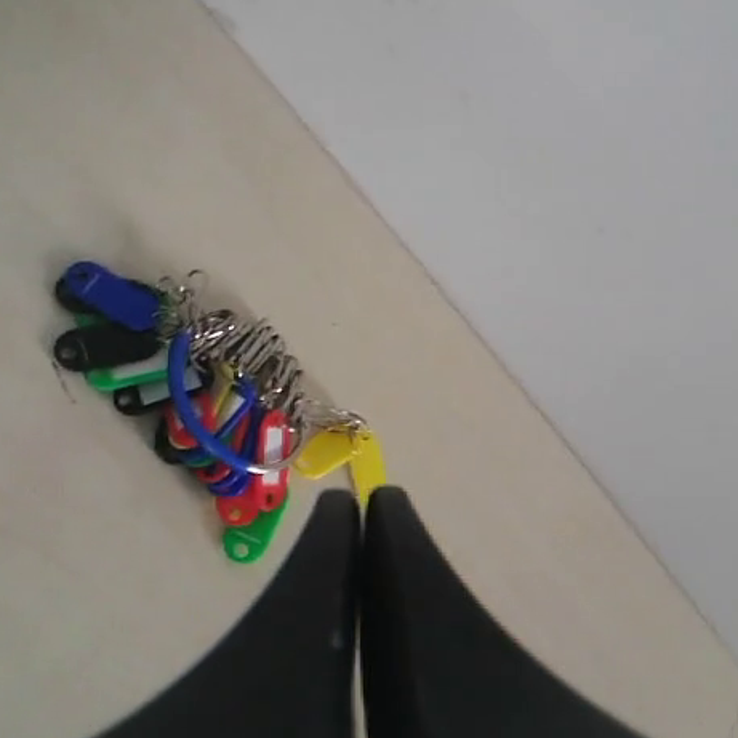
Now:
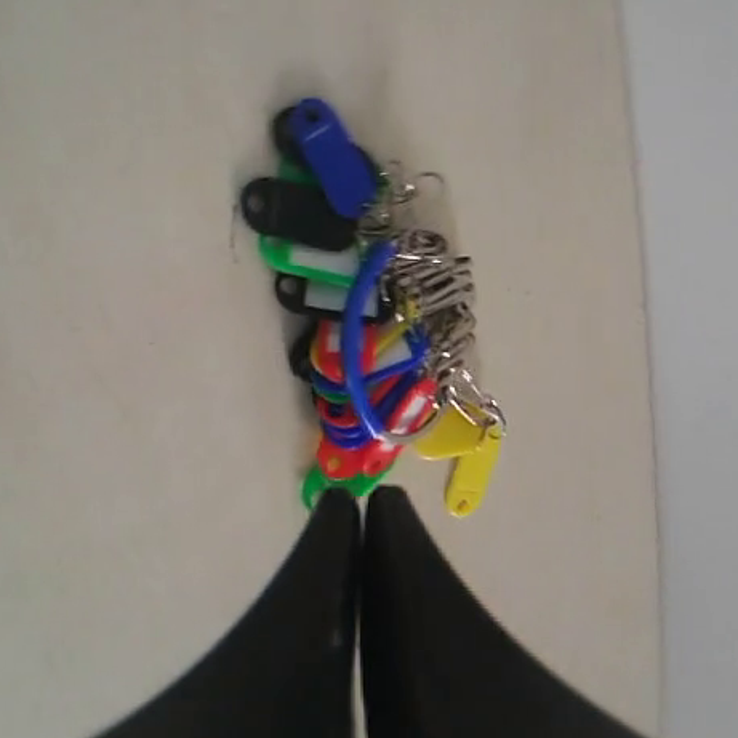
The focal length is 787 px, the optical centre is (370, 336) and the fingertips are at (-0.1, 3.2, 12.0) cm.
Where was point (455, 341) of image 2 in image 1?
[287, 381]
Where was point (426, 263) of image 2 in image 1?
[229, 335]
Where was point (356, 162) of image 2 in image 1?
[133, 290]
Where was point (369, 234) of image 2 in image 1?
[171, 335]
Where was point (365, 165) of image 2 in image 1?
[142, 289]
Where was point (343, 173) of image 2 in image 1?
[126, 302]
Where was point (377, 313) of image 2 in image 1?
[201, 383]
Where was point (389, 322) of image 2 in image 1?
[214, 385]
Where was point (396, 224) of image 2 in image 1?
[186, 318]
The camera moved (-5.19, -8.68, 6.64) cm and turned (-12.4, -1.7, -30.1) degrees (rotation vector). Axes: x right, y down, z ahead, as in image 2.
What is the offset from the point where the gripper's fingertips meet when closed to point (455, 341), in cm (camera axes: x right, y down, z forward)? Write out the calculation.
Match in image 1: (287, 381)
Lens distortion: small
Without the rotation = (287, 381) rotated by (12.4, 1.7, 30.1) degrees = (341, 175)
Shift in y = 175 - 341 = -166 px
Pixels from centre = 175 - 336 = -161 px
Depth = (focal length * move down - pixels from centre * move ahead) / shift = (787 * (-8.68) - (-161) * 6.64) / (-166) = (-6831.16 - (-1069.04)) / (-166) = -5762.12 / (-166) = 34.7 cm
Right of the camera = (x - centre x) * depth / focal length = (455 - 370) * 34.7 / 787 = 3.7 cm
Down from the camera = (y - centre y) * depth / focal length = (341 - 336) * 34.7 / 787 = 0.2 cm
From the fingertips = (right, down, depth) - fingertips = (3.7, 0.2, 34.7) - (-0.1, 3.2, 12.0) = (3.8, -3.0, 22.7) cm
Is that point where the fingertips would close? no
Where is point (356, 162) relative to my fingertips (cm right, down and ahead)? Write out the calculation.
Match in image 1: (133, 290)
Lens distortion: small
Without the rotation = (133, 290) rotated by (12.4, 1.7, 30.1) degrees = (248, 9)
Shift in y = 9 - 162 = -153 px
Pixels from centre = 9 - 336 = -327 px
Depth = (focal length * move down - pixels from centre * move ahead) / shift = (787 * (-8.68) - (-327) * 6.64) / (-153) = (-6831.16 - (-2171.28)) / (-153) = -4659.88 / (-153) = 30.5 cm
Right of the camera = (x - centre x) * depth / focal length = (356 - 370) * 30.5 / 787 = -0.5 cm
Down from the camera = (y - centre y) * depth / focal length = (162 - 336) * 30.5 / 787 = -6.7 cm
From the fingertips = (right, down, depth) - fingertips = (-0.5, -6.7, 30.5) - (-0.1, 3.2, 12.0) = (-0.4, -9.9, 18.5) cm
Is that point where the fingertips would close? no
